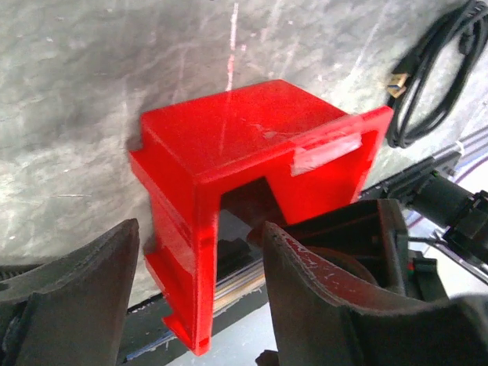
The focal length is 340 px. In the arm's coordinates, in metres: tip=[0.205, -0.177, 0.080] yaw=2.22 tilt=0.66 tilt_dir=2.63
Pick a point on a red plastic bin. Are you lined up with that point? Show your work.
Red plastic bin: pixel (252, 132)
Going straight down, the gripper lands at: (199, 227)
Error right in the picture ≈ 0.042 m
Error up in the picture ≈ 0.026 m
Picture right, in the arm's axes = (cos(yaw), sin(yaw)) = (cos(2.22), sin(2.22)) = (-0.605, 0.797)
Picture up, in the arm's axes = (-sin(yaw), cos(yaw)) = (-0.797, -0.605)
Move = error right · picture right + error up · picture up = 0.042 · (-0.605, 0.797) + 0.026 · (-0.797, -0.605) = (-0.046, 0.018) m
New position = tip + move = (0.205, -0.177) + (-0.046, 0.018) = (0.159, -0.159) m
Length of the move = √((-0.046)² + 0.018²) = 0.049 m
Lined up (within 0.02 m)? 0.049 ≥ 0.02, so no
